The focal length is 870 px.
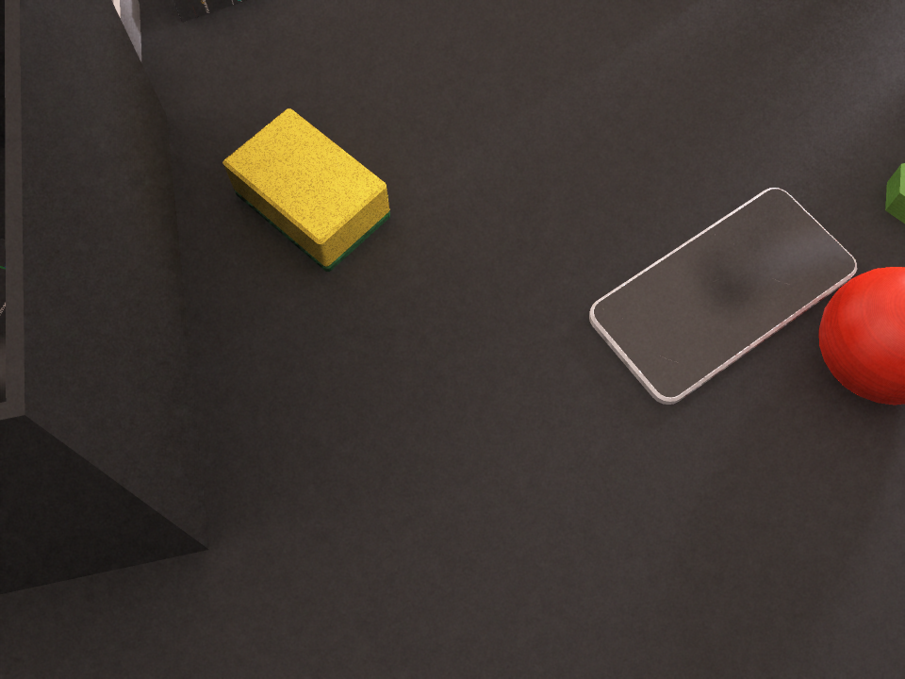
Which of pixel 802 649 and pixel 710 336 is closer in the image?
pixel 802 649

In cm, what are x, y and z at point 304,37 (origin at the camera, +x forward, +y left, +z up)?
(62.3, 10.5, 21.6)

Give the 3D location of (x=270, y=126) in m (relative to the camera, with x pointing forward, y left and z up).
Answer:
(0.546, 0.114, 0.133)

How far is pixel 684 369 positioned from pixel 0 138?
0.462 metres

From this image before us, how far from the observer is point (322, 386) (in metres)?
0.513

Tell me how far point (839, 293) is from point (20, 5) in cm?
42.4

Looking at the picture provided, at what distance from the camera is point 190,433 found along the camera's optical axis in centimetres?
48.5

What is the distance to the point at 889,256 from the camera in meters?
0.546

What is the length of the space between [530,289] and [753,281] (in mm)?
135

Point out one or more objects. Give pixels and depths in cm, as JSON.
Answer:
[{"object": "phone", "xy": [721, 294], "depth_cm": 52.6}]

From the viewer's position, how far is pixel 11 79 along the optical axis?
1.081ft

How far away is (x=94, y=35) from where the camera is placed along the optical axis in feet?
1.474

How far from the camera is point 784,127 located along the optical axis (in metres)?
0.587

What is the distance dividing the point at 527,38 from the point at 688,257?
0.676 ft

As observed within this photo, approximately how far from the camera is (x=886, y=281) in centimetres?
46.5

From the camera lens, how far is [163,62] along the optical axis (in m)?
0.615

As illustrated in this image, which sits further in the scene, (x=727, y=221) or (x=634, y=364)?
(x=727, y=221)
